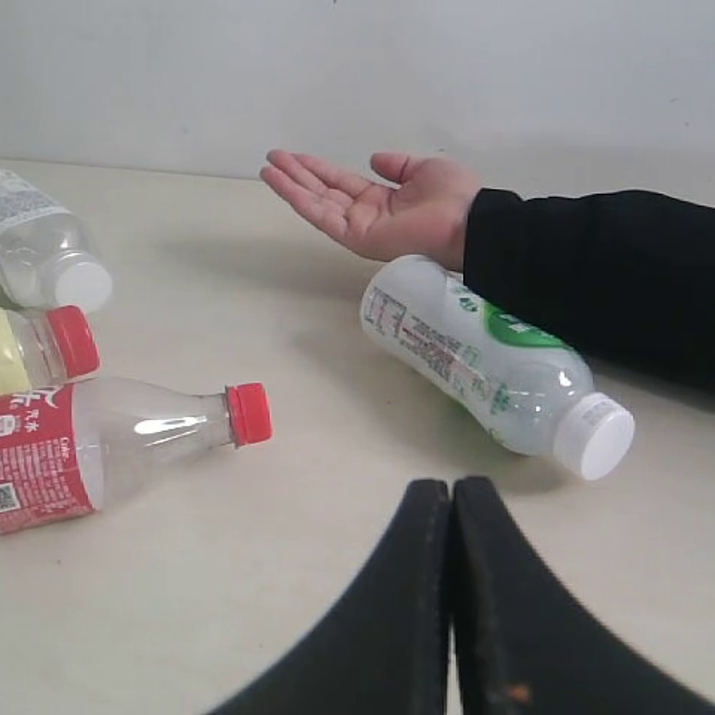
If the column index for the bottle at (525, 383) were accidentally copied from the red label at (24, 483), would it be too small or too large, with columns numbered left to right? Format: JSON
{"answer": "too small"}
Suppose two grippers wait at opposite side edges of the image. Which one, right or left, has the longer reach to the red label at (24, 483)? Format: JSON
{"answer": "right"}
